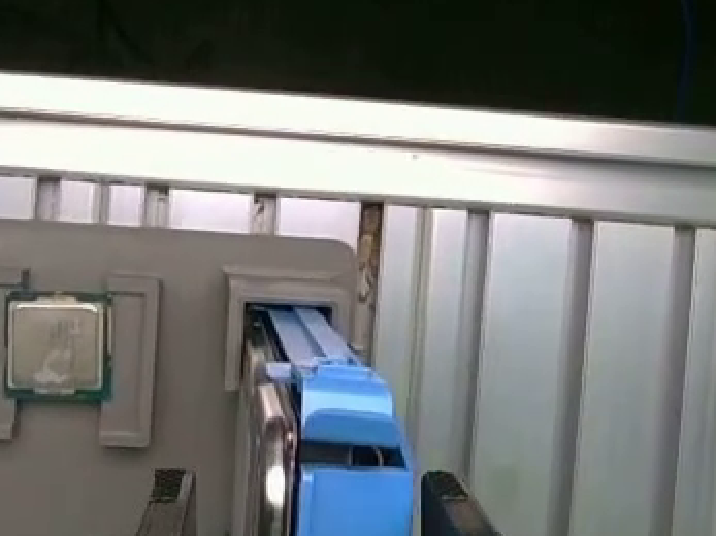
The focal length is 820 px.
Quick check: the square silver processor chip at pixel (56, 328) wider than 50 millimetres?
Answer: No
